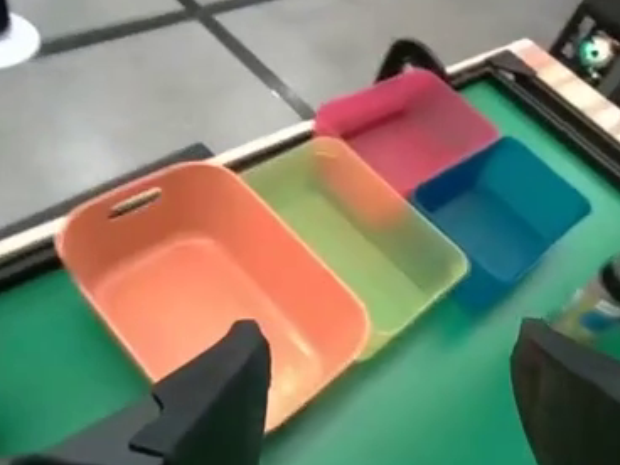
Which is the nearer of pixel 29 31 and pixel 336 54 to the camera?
pixel 29 31

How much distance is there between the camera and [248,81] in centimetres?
198.2

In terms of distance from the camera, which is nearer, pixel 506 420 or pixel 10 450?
pixel 10 450

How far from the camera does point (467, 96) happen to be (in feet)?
2.429

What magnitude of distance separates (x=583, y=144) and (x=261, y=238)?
0.507 metres

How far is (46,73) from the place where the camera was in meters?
1.782

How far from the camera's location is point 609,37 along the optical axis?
204.9 centimetres

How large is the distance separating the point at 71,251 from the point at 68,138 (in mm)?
1400

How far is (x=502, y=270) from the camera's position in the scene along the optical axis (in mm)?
559

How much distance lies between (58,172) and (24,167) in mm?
87

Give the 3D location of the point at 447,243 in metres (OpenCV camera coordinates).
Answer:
(0.120, 0.010, 0.472)

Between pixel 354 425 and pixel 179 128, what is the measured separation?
1487 millimetres

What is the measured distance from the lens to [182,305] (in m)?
0.448

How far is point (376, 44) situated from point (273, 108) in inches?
26.75

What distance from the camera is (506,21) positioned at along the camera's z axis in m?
2.742

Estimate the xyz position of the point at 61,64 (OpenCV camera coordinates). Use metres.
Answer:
(-0.800, -0.540, 1.820)

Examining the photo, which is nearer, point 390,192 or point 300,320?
point 300,320

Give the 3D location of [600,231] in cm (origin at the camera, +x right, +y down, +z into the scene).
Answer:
(35.3, -0.1, 64.1)

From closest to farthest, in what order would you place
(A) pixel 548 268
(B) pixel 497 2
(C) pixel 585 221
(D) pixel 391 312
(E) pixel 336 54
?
1. (D) pixel 391 312
2. (A) pixel 548 268
3. (C) pixel 585 221
4. (E) pixel 336 54
5. (B) pixel 497 2

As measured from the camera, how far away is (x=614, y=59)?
2.065 metres

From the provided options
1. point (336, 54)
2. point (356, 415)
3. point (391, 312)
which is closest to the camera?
point (356, 415)

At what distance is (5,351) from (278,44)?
6.393 ft

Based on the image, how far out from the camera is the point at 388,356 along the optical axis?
0.468 meters
